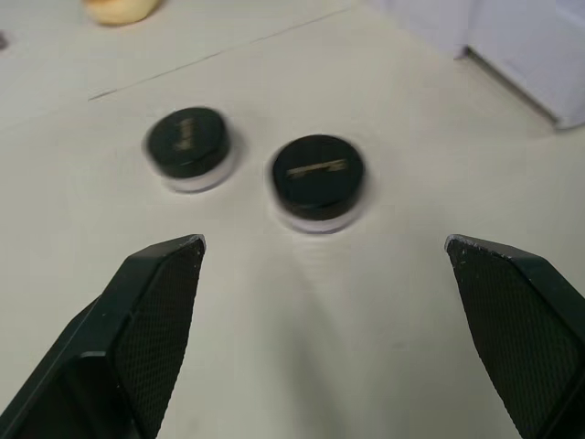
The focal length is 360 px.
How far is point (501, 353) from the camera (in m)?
0.07
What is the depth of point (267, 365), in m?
0.15
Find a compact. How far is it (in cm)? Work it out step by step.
Position in the image: (189, 148)
Edge pixels: (156, 168), (227, 132)
Size in the image = √((227 − 156)² + (168 − 132)²) = 80 px
True size ≈ 4.8 cm
Distance from the camera = focal length × true size / size in the image = 360 × 4.8 / 80 = 21.6 cm
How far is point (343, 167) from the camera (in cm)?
19.3
